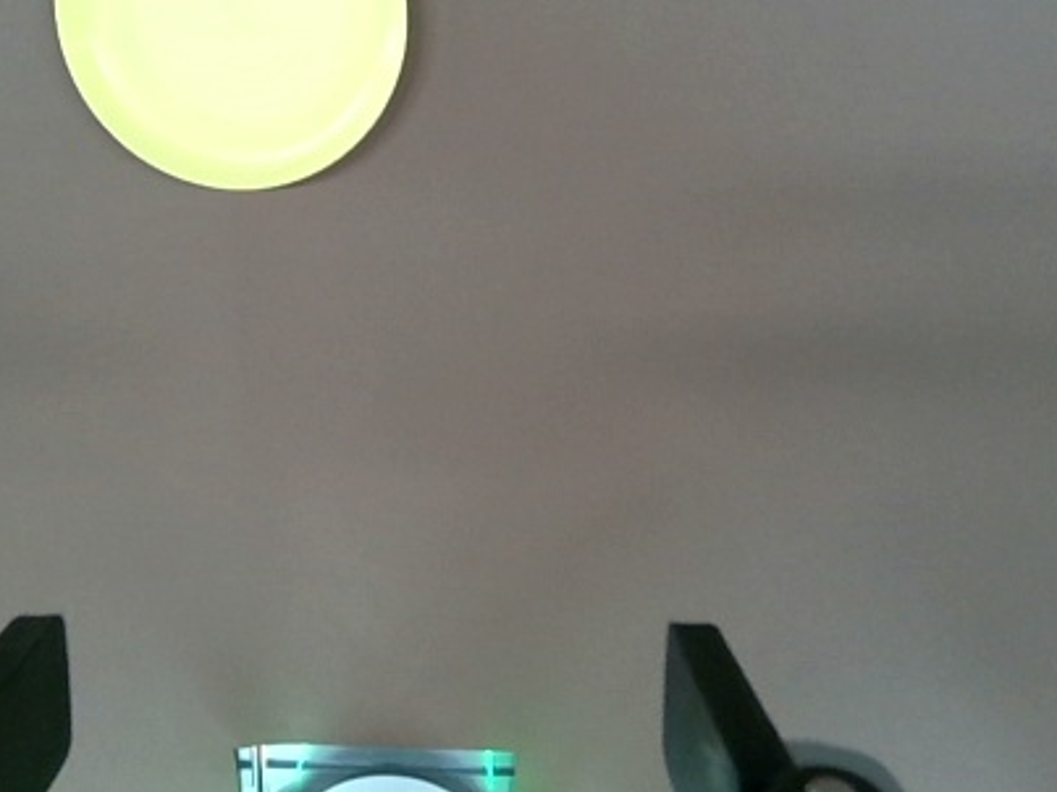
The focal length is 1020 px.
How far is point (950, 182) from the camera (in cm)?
56.9
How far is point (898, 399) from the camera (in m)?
0.61
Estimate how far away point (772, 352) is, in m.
0.60
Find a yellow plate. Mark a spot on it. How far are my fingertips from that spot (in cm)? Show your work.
Where the fingertips would meet: pixel (377, 649), depth ≈ 16.4 cm
Yellow plate: pixel (232, 1), depth ≈ 54.5 cm
Ahead = object depth − fingertip depth = 54.5 − 16.4 = 38.1 cm
Right of the fingertips ≈ -10.3 cm
Down from the fingertips ≈ -20.9 cm
Straight-line distance = √(ahead² + right² + down²) = √(38.1² + (-10.3)² + (-20.9)²) = 44.7 cm
